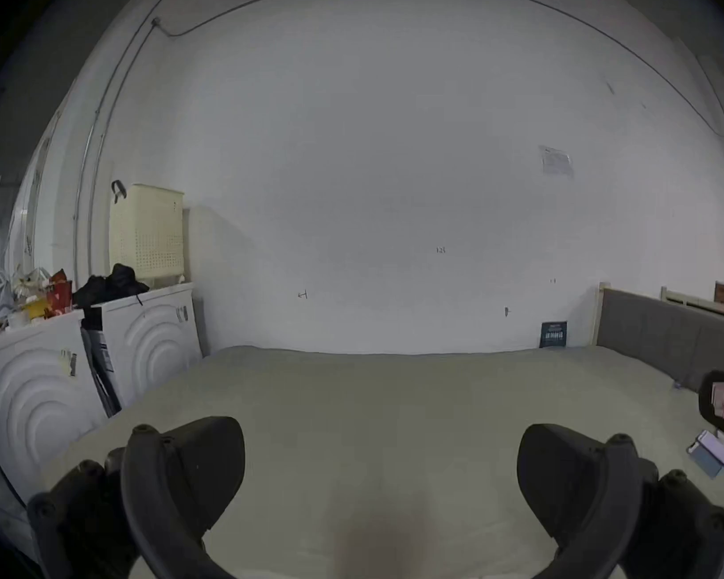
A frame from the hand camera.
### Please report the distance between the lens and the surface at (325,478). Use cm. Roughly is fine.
40 centimetres

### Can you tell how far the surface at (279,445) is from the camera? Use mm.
493 millimetres

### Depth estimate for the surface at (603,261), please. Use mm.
952 millimetres

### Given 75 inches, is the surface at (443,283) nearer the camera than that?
yes

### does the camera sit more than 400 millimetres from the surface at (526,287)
yes

